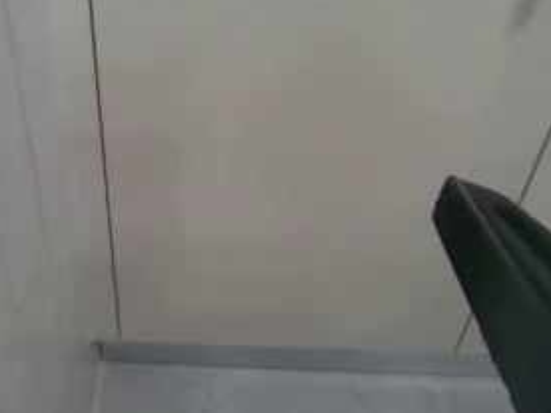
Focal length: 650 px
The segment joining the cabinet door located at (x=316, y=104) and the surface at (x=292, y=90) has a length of 2.6 centimetres.
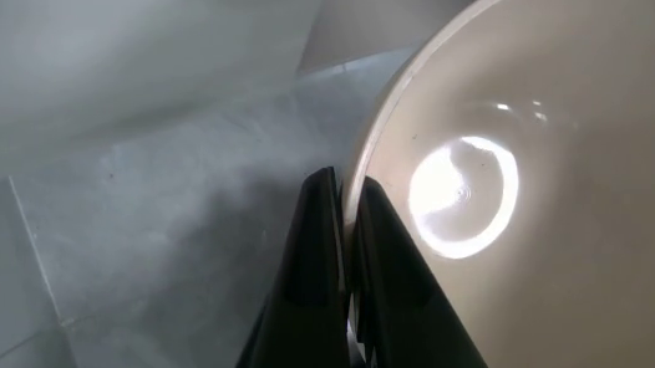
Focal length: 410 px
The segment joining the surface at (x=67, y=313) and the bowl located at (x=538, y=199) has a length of 69.8 centimetres.
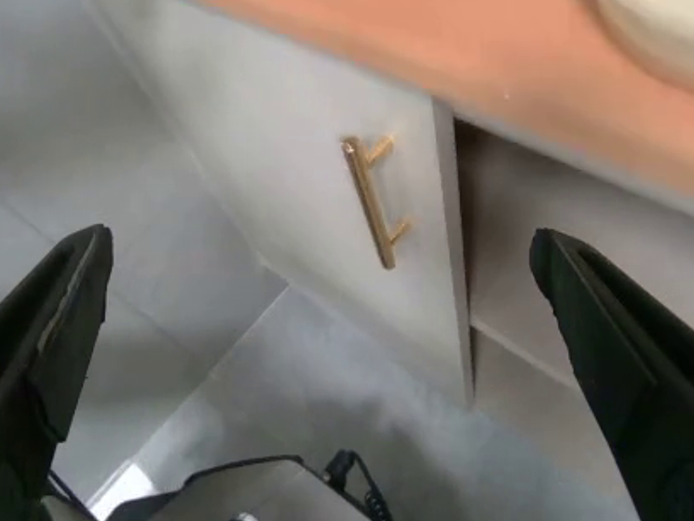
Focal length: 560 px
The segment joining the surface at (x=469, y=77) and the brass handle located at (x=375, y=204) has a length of 13.0 centimetres.
